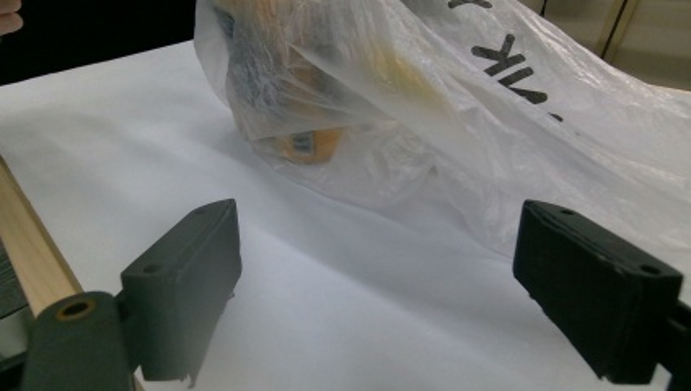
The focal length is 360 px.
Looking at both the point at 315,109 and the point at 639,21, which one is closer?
the point at 315,109

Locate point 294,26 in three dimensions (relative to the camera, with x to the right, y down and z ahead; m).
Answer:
(-0.029, -0.096, 0.202)

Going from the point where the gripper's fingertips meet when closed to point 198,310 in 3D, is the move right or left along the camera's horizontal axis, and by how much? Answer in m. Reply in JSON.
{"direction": "left", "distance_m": 0.039}

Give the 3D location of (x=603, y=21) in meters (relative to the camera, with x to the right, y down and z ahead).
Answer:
(0.916, -0.613, 1.243)

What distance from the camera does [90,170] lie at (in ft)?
0.972

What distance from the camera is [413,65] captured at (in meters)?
0.167

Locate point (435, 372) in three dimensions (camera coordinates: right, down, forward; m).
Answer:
(0.040, 0.078, 0.154)

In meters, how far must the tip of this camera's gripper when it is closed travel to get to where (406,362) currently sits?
0.084

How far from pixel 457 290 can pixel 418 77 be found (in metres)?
0.111

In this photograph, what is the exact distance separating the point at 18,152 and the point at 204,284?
37.3 cm

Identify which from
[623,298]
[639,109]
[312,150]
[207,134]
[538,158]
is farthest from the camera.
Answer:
[207,134]

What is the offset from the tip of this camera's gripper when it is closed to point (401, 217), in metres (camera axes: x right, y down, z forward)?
(0.029, 0.008, 0.121)

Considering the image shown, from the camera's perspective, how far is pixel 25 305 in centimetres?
19.4

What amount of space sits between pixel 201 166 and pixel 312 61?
0.148 m

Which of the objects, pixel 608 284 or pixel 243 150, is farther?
pixel 243 150

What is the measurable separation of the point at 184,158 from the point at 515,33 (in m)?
0.270

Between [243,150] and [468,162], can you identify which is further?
[243,150]

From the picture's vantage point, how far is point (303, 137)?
0.265m

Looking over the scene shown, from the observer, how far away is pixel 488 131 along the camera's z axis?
162mm

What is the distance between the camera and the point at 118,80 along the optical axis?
468 mm

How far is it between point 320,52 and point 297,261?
11.8cm

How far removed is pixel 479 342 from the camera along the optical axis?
164mm

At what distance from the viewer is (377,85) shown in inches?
6.89

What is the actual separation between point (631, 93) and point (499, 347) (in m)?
0.169

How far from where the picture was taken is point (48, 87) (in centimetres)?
45.8

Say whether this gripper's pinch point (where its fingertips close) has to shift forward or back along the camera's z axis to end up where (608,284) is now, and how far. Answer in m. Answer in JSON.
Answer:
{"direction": "back", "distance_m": 0.046}

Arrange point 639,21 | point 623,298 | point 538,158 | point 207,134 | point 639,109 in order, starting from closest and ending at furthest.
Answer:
point 623,298 → point 538,158 → point 639,109 → point 207,134 → point 639,21
